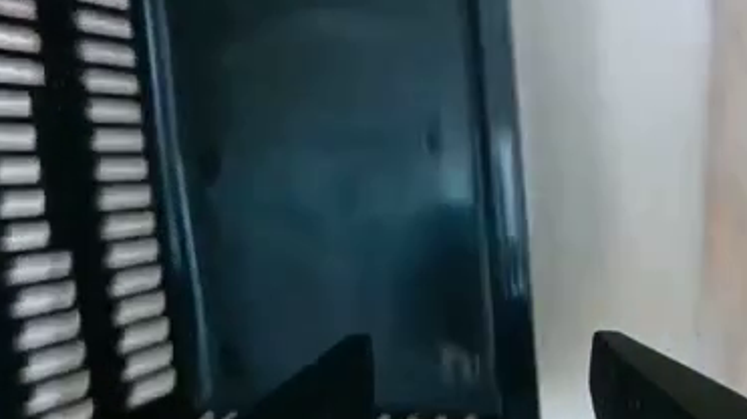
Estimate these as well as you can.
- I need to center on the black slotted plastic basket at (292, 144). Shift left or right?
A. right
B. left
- B
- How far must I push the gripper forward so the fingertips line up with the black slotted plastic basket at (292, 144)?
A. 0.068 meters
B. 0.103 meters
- A
